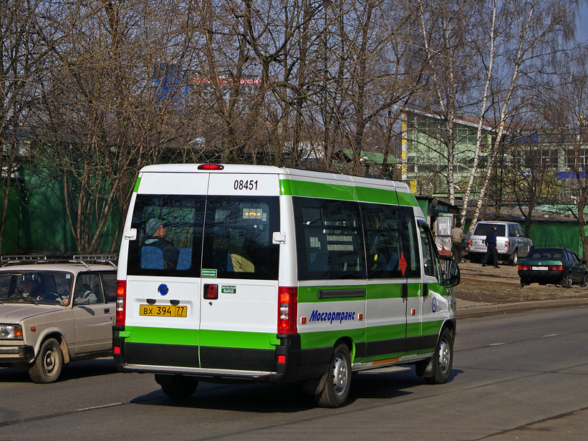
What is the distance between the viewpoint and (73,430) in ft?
26.6

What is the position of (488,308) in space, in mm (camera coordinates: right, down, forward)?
(5673, 2586, 25478)

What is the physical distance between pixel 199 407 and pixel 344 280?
7.04 feet

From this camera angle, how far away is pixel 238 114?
19118mm

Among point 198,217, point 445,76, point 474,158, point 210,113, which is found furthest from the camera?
point 474,158

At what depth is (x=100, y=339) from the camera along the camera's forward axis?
1222 centimetres

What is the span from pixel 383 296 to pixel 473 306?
15.8 meters

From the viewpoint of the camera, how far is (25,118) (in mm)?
16363

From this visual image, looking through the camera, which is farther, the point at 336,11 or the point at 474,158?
the point at 474,158

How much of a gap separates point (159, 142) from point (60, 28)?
297cm

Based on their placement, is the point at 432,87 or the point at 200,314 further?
the point at 432,87

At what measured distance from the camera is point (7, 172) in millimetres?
24009

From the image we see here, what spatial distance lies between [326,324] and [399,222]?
237 centimetres

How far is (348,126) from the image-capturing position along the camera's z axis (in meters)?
21.3

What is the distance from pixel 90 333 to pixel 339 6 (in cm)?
1152

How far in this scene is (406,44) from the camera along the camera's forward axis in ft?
76.0

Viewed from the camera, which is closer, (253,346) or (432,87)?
(253,346)

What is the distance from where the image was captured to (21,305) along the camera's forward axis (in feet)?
38.5

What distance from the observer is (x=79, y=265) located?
497 inches

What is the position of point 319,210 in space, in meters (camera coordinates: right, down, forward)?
(0.27, -0.11, 9.33)

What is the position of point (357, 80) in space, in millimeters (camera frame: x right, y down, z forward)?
(1458, -3241, 20061)

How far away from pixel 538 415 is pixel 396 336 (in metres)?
1.91

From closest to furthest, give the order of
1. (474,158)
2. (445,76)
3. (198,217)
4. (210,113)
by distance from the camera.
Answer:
1. (198,217)
2. (210,113)
3. (445,76)
4. (474,158)
